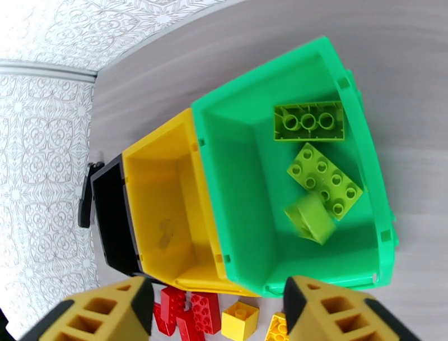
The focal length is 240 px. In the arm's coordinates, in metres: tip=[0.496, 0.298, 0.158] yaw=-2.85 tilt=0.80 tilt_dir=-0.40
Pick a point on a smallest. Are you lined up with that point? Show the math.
Smallest: at (311, 220)
Going straight down, the gripper lands at: (311, 233)
Gap right in the image ≈ 0.003 m
Gap up in the image ≈ 0.015 m
Image right, in the arm's axes = (cos(yaw), sin(yaw)) = (cos(-2.85), sin(-2.85)) = (-0.958, -0.287)
Image up, in the arm's axes = (-sin(yaw), cos(yaw)) = (0.287, -0.958)
Move = gap right * image right + gap up * image up = 0.003 * (-0.958, -0.287) + 0.015 * (0.287, -0.958) = (0.001, -0.015) m
Target = tip + move = (0.496, 0.298) + (0.001, -0.015) = (0.497, 0.283) m
Length of the move = sqrt(0.001^2 + (-0.015)^2) = 0.015 m
Lined up (within 0.02 m)? 0.015 < 0.02, so yes
